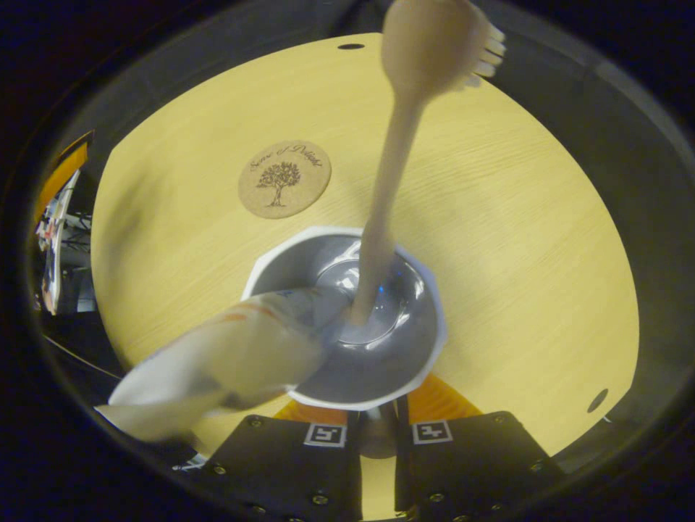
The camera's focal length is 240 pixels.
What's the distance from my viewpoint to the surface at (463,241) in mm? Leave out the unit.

177

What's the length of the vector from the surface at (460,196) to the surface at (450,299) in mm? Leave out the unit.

103

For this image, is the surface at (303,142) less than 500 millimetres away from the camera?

yes

